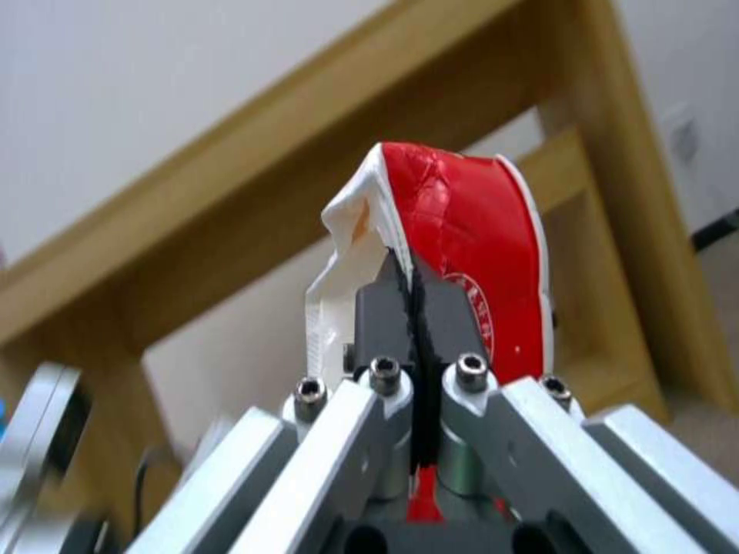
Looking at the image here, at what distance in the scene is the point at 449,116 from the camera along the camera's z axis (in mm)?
981

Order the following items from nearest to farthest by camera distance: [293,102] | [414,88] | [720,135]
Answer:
1. [293,102]
2. [414,88]
3. [720,135]

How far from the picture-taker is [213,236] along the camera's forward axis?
105.6cm

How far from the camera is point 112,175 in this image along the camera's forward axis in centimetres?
147.7

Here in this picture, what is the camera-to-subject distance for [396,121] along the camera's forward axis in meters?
0.986

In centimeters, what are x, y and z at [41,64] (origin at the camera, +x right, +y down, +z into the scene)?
(-127.7, -62.2, 146.0)

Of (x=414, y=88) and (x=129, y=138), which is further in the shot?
(x=129, y=138)

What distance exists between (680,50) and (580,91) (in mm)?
857

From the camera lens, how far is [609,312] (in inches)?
30.63

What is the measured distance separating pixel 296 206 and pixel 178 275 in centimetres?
38.4

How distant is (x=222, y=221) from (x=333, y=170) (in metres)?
0.331

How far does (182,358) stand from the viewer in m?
1.456

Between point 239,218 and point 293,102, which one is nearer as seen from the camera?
point 293,102

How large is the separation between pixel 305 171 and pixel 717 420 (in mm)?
974

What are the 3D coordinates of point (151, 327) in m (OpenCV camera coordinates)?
(-0.652, 0.115, 1.118)

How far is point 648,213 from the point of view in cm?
70.3

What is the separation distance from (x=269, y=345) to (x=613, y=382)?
3.606 feet

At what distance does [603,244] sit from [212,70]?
1377 millimetres

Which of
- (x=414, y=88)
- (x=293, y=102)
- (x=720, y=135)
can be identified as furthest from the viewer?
(x=720, y=135)

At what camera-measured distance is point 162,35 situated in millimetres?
1419

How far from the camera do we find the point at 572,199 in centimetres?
76.3

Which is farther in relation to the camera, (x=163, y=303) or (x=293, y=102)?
(x=163, y=303)

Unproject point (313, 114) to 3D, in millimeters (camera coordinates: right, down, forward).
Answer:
(-103, -225, 693)
